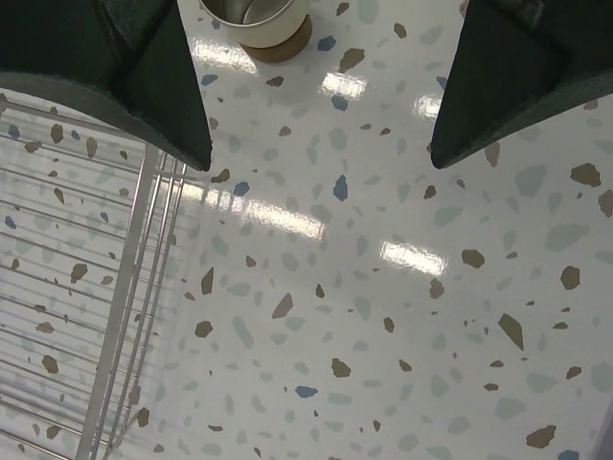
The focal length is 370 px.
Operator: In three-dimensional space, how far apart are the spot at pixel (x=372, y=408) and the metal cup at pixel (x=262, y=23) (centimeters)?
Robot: 31.7 centimetres
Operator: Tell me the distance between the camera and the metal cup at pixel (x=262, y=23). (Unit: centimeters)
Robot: 24.3 centimetres
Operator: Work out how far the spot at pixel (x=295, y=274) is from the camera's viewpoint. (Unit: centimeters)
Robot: 33.2 centimetres
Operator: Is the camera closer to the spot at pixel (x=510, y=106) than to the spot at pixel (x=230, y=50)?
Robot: yes
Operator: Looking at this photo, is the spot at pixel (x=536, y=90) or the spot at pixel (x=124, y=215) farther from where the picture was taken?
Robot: the spot at pixel (x=124, y=215)
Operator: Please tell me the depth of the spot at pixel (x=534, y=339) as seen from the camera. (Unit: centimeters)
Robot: 30.2 centimetres
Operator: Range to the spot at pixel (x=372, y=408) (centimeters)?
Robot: 32.6 centimetres
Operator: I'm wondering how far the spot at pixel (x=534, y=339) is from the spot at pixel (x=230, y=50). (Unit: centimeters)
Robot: 35.7 centimetres
